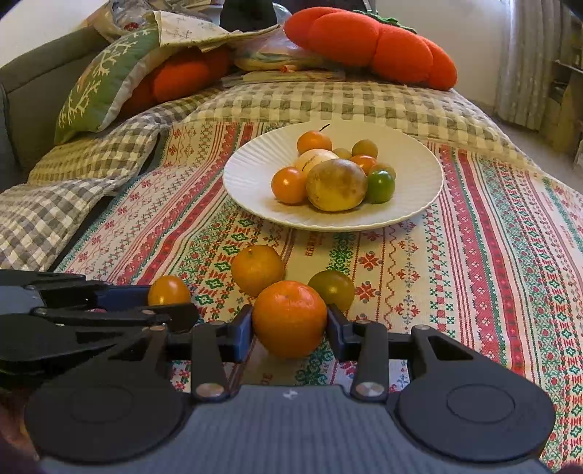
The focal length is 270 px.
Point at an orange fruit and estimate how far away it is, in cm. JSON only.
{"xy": [290, 313], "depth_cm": 11.9}
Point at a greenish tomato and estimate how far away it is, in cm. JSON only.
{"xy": [381, 183], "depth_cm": 21.6}
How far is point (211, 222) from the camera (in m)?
0.27
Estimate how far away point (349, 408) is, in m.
0.05
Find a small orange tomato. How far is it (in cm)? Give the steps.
Location: (288, 183)
Endpoints: (288, 167), (288, 204)
Apparent span = 204 - 167 = 37 px
Physical span ≈ 3.2 cm
Depth = focal length × physical span / apparent span = 270 × 3.2 / 37 = 23.4 cm
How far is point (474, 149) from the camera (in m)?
0.30
